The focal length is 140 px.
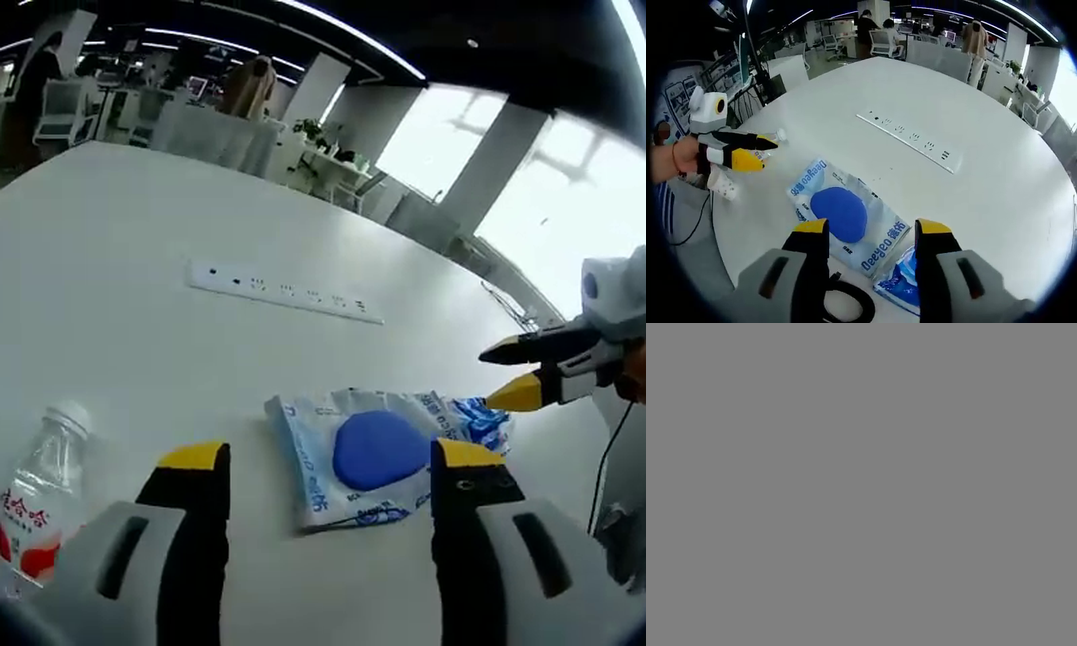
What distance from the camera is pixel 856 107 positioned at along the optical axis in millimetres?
412

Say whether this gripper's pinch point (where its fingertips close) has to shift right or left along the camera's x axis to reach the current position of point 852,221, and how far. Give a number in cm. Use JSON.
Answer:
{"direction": "left", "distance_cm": 3.6}

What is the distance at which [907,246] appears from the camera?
0.19 m

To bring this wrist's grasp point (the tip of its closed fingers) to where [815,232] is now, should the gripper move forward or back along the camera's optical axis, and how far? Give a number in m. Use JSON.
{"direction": "back", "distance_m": 0.049}

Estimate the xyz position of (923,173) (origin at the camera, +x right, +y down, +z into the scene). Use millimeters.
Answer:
(107, 32, 266)

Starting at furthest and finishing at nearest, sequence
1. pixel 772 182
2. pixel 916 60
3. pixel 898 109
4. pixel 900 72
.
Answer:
pixel 916 60
pixel 900 72
pixel 898 109
pixel 772 182

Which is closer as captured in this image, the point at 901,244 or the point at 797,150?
the point at 901,244

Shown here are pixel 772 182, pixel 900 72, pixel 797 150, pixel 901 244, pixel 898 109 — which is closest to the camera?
pixel 901 244

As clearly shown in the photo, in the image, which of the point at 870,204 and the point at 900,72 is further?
the point at 900,72

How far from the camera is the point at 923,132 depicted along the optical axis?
1.094 ft

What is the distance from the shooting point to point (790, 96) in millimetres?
528

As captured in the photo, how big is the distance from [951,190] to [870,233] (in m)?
0.17

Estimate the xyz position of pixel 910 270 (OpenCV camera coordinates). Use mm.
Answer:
(55, 152, 138)

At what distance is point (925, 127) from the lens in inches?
13.61

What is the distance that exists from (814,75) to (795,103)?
313.7 cm

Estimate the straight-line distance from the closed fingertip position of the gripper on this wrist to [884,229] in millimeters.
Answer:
81

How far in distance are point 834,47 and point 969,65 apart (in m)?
4.32

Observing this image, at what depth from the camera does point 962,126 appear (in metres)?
0.35

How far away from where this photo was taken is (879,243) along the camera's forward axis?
175 mm

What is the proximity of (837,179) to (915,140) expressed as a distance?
0.19 m

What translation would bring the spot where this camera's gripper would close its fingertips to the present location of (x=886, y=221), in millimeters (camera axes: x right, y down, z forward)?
(15, 42, 71)

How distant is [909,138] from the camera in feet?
1.06

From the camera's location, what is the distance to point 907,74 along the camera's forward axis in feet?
1.94

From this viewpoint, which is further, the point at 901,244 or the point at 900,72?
the point at 900,72

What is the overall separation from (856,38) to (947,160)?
3.83m

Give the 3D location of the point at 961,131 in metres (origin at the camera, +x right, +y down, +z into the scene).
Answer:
(0.257, -0.071, 0.334)

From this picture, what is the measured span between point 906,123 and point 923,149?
94 millimetres
